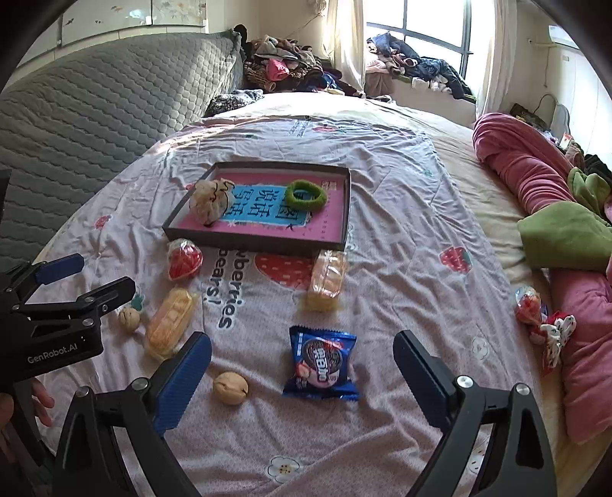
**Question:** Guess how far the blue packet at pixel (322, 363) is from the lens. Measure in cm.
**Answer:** 21.0 centimeters

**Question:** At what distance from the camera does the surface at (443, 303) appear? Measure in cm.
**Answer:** 27.7 centimeters

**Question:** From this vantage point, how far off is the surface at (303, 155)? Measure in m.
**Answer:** 0.538 meters

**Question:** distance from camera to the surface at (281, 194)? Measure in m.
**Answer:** 0.442 meters

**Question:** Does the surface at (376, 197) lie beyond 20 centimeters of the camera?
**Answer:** yep

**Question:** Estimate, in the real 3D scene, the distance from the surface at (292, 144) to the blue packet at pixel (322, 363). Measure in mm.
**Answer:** 573 millimeters

